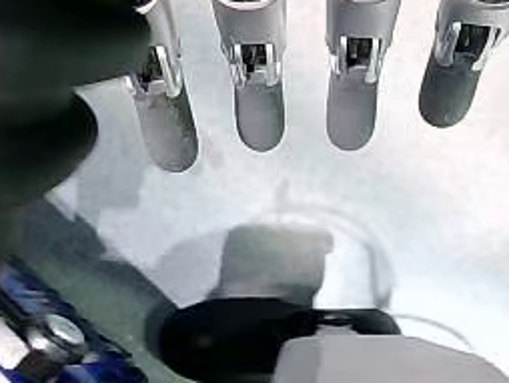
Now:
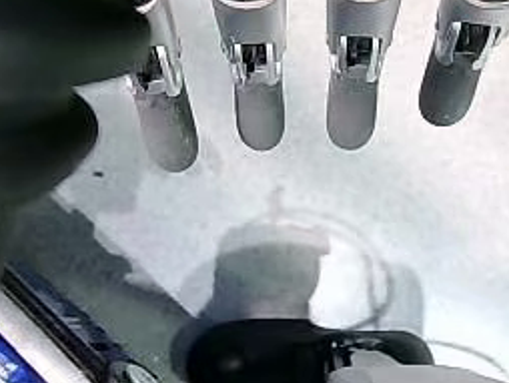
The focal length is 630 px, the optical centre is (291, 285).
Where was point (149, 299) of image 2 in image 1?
[124, 279]
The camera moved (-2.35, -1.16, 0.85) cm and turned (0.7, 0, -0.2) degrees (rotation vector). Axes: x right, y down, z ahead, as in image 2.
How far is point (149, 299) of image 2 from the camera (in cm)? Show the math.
Match in image 1: (124, 279)
Lens distortion: small
With the camera's turn undone = (124, 279) rotated by (-0.7, 0, 0.2) degrees = (124, 286)
Shift in x = 124 - 149 = -25 px
Pixels from centre = 124 - 291 = -167 px
Depth = (focal length * move right - pixels from centre * move ahead) / shift = (630 * (-2.35) - (-167) * 0.85) / (-25) = (-1480.5 - (-141.95)) / (-25) = -1338.55 / (-25) = 53.5 cm
